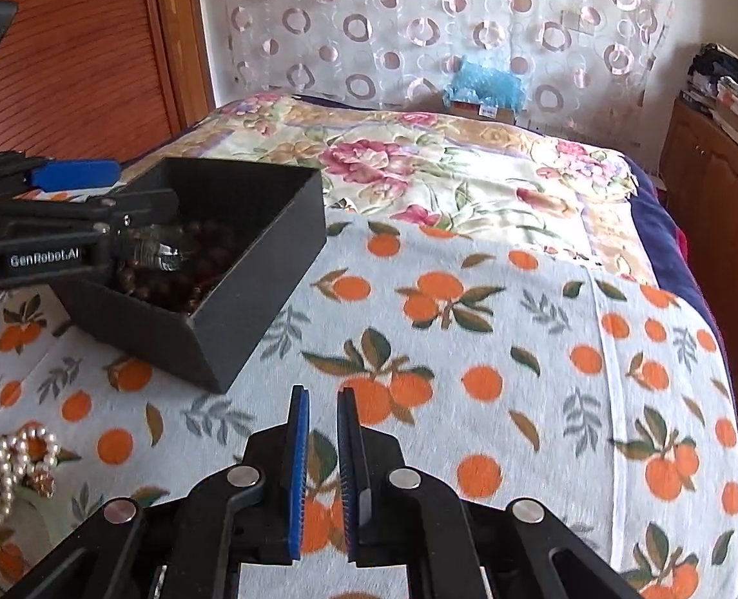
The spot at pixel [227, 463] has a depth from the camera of 6.1 in.
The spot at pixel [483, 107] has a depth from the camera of 61.2 in.
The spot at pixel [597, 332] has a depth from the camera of 8.3 in.
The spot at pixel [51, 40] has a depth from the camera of 22.8 in.
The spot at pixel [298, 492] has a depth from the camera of 3.0 in.
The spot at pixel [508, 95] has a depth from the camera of 62.0 in.
